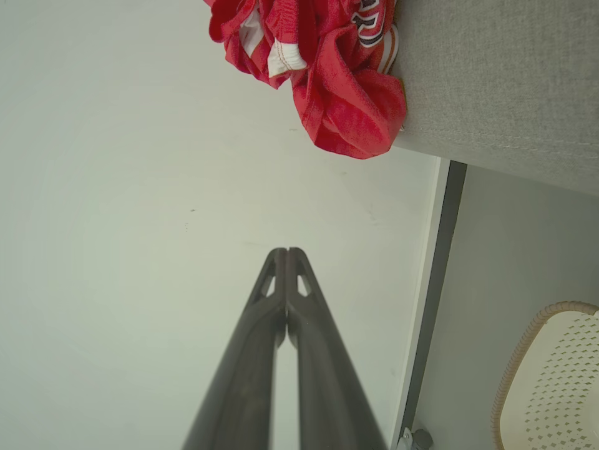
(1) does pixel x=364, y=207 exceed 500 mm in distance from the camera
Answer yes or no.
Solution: Yes.
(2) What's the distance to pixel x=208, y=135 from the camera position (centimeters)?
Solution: 60.6
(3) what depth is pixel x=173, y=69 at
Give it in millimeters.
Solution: 561
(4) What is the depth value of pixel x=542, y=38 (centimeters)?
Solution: 13.7
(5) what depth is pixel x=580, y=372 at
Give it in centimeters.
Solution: 41.6
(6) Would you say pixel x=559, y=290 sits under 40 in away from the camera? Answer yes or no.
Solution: Yes.
